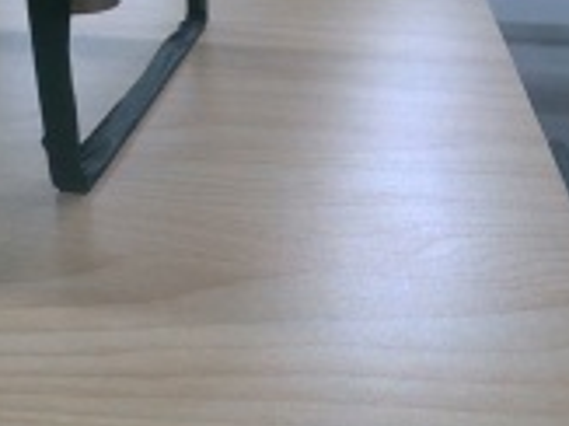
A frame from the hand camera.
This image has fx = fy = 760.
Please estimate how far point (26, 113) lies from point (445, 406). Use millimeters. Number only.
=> 219
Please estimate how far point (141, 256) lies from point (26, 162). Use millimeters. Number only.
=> 80
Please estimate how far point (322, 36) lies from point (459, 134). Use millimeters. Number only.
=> 127
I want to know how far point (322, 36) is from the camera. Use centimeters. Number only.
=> 41.5
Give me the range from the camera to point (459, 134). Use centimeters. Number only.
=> 31.7
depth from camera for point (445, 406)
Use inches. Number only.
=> 7.4
